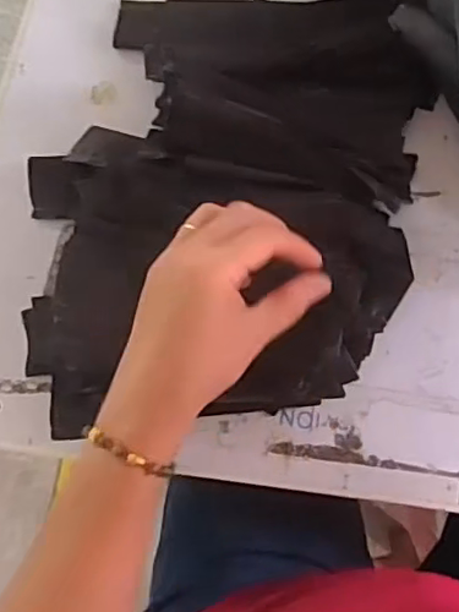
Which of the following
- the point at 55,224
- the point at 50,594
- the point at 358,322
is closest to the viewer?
the point at 50,594

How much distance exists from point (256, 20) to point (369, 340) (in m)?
0.30

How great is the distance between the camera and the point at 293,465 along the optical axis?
1.715 feet

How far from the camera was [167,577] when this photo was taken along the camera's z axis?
60.8 cm

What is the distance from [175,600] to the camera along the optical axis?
23.34 inches

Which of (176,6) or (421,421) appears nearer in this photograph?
(421,421)

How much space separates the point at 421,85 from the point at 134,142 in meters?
0.25

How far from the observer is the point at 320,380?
485 millimetres

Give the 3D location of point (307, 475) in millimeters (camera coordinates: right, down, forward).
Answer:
(60, 124, 520)

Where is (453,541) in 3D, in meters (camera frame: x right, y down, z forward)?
(0.207, 0.215, 0.630)

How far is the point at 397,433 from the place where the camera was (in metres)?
0.52

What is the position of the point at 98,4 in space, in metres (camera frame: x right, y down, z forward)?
(-0.118, -0.275, 0.621)

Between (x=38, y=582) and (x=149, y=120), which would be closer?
(x=38, y=582)

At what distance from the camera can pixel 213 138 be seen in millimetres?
516

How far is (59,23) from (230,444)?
399 millimetres

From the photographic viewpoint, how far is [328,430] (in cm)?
52.5

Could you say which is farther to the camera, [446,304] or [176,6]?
[176,6]

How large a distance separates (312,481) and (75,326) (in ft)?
0.68

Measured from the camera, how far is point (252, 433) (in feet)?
1.74

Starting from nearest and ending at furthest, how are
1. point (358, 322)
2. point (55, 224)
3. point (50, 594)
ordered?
point (50, 594)
point (358, 322)
point (55, 224)

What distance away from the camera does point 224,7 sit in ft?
1.99

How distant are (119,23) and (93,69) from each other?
0.159 ft

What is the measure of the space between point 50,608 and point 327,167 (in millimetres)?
341
